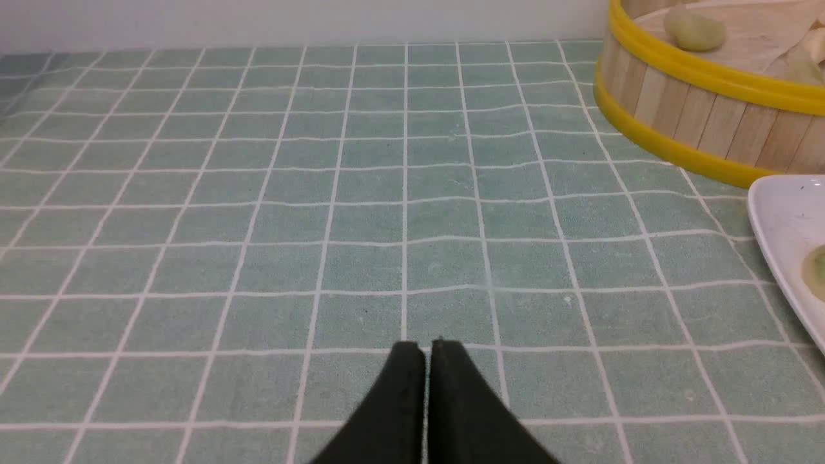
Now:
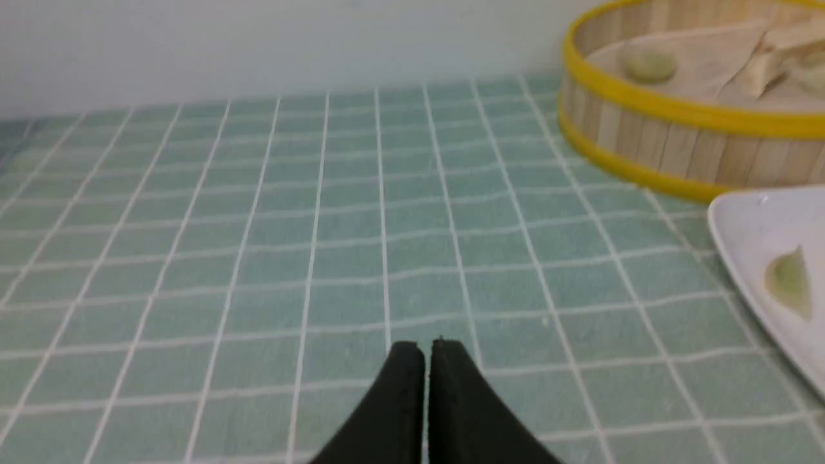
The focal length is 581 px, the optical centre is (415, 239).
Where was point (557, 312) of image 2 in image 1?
[581, 290]
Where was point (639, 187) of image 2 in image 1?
[675, 165]
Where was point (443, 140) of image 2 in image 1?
[473, 102]
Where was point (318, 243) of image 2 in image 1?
[337, 202]
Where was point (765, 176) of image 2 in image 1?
[812, 161]
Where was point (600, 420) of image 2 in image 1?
[619, 407]
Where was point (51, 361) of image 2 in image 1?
[58, 307]
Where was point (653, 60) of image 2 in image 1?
[702, 29]
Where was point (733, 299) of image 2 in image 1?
[767, 289]
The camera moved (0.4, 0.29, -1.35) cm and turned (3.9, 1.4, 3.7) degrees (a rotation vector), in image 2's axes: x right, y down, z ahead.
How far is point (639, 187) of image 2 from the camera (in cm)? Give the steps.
In image 1: (675, 165)
Lens distortion: small
Without the rotation = (675, 165) rotated by (-3.9, -1.4, -3.7) degrees = (652, 190)
Parallax in x = 652 - 639 = 13 px
Pixels from centre = 652 - 415 = 237 px
Depth = (focal length * move right - pixels from centre * move ahead) / parallax = (581 * 0.4 - 237 * (-1.35)) / 13 = (232.4 - (-319.95)) / 13 = 552.35 / 13 = 42.5 cm
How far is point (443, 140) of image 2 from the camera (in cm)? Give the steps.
In image 1: (473, 102)
Lens distortion: small
Without the rotation = (473, 102) rotated by (-3.9, -1.4, -3.7) degrees = (450, 140)
Parallax in x = 450 - 443 = 7 px, too small to triangulate
Depth ≈ 48.5 cm
